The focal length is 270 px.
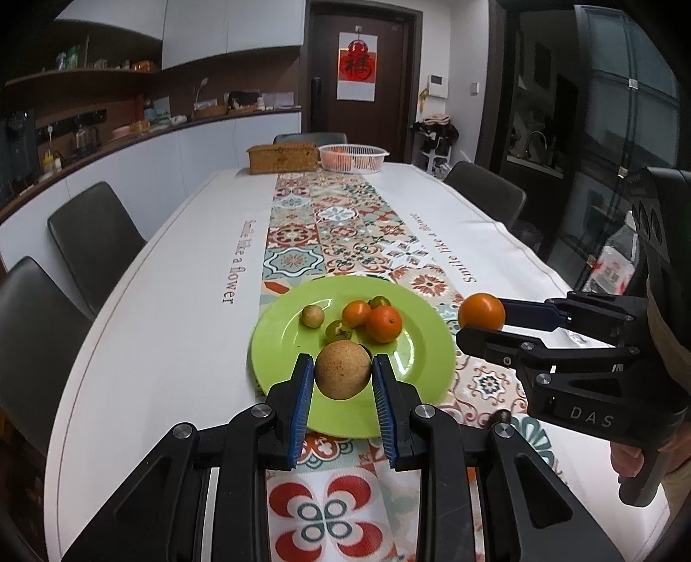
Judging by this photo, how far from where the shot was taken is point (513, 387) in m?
0.248

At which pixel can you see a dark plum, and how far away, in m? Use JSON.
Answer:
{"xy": [500, 416], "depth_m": 0.199}

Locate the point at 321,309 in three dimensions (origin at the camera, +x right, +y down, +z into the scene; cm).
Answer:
(-2.4, 1.8, 30.3)

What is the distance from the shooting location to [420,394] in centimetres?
23.1

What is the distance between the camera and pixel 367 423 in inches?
8.16

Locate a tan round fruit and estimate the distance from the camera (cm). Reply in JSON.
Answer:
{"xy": [343, 369], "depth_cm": 11.6}

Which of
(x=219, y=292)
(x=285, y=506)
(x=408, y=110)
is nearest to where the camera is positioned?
(x=285, y=506)

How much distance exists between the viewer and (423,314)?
31.4 cm

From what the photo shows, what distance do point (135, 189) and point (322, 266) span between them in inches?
48.01

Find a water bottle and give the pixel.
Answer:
(613, 259)

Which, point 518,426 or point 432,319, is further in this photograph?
point 432,319

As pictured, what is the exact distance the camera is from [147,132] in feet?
4.001

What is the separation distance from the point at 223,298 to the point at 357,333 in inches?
7.71

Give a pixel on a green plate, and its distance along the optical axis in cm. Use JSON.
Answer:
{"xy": [277, 346], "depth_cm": 27.3}

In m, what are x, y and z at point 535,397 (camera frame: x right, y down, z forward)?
(0.075, 0.041, 0.078)

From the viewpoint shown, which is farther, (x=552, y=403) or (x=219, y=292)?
(x=219, y=292)

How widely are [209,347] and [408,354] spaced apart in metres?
0.230

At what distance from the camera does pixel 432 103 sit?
1.767 m

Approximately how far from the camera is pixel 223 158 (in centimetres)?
157.1

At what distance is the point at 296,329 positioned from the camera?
0.300 metres

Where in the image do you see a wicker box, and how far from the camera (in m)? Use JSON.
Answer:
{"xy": [281, 157], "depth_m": 0.845}

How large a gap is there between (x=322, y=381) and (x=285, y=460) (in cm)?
5.2
